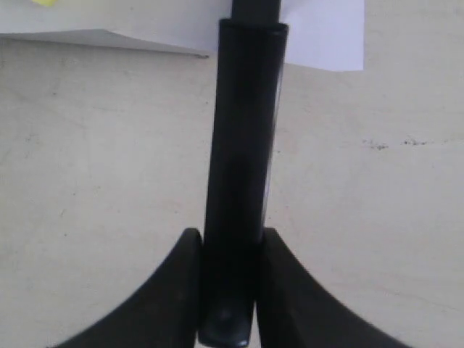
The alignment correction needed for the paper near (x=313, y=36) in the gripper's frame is 32 mm right and 69 mm up.
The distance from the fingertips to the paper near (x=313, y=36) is 84 mm.
